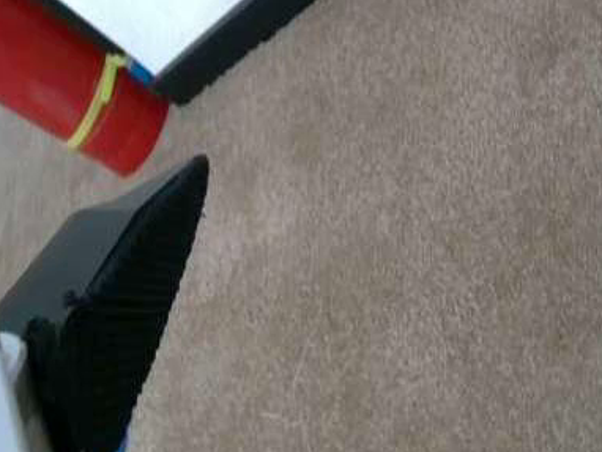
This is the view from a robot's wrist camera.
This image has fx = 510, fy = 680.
Guess how far the surface at (78,137) is from the lens. Use centimeters. Leave out the unit.
70.2
I'm trying to figure out if the surface at (43,203) or the surface at (152,55) is closer to the camera. Which?
surface at (152,55)
what is distance of the surface at (539,96) to the camera
Use centimeters. Leave out the unit.
34.9
Depth difference? the surface at (252,101) vs. the surface at (274,372). Use centimeters. Leave out the unit.
14.5
The surface at (495,214) is less than 10 centimetres from camera, true? Reply YES or NO.
NO
need distance the surface at (495,214) to the surface at (252,101)
Use centimeters. Leave out the unit.
32.3
How much distance lies between the surface at (274,372) and the surface at (43,203), point to point? Use centimeters. Leave out the unit.
64.5
dist the surface at (78,137) to the surface at (539,96)? Use centimeters. Leave out the unit.
58.0
